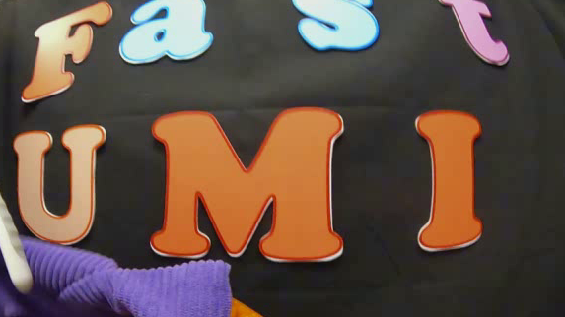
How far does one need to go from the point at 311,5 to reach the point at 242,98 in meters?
0.323

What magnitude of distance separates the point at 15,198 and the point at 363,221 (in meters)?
0.886

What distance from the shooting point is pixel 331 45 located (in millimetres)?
649

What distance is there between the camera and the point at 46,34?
0.696m

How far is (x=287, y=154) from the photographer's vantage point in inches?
24.09

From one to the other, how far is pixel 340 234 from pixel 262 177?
199mm

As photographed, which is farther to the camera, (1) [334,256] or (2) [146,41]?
(2) [146,41]

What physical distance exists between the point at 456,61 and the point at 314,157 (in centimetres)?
45.8

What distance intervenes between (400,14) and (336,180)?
0.496 m

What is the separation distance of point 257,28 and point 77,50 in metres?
0.494

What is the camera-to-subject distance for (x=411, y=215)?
0.599 metres

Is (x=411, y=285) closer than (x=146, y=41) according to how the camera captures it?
Yes

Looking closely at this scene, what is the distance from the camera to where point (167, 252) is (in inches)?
23.23

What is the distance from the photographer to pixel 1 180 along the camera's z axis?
63.8cm

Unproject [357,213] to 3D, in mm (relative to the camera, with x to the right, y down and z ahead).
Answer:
(151, 118, 600)

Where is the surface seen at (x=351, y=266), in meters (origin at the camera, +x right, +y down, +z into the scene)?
(0.148, 0.236, 0.586)

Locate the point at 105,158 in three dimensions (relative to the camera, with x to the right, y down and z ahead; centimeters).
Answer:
(-39.0, 0.1, 62.4)

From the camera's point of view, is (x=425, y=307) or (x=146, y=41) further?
(x=146, y=41)

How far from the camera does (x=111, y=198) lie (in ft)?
2.012

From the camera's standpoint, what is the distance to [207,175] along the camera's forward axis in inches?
23.97

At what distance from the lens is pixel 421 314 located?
0.563 metres
